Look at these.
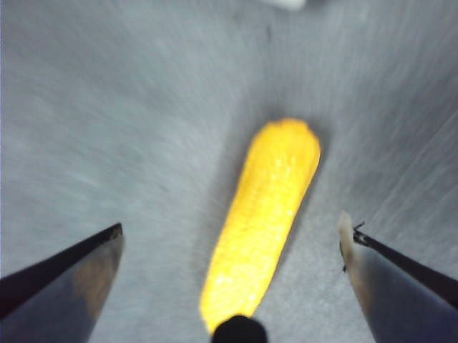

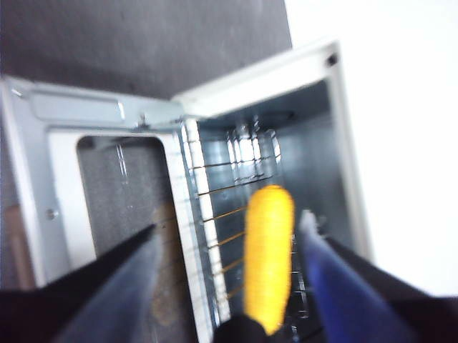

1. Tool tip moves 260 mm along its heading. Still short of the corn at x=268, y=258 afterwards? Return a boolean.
False
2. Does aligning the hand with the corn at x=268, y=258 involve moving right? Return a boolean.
True
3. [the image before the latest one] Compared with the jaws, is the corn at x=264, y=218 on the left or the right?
Right
